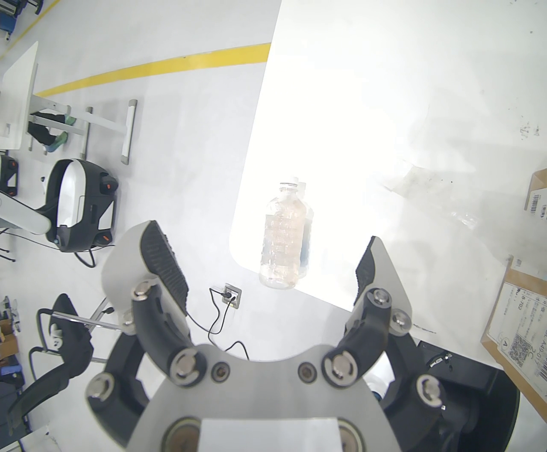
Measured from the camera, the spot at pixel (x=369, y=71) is thirty centimetres away.
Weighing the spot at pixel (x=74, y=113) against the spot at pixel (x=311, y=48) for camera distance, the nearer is the spot at pixel (x=311, y=48).
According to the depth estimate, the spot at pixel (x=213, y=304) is one hundred twenty-three centimetres from the camera.
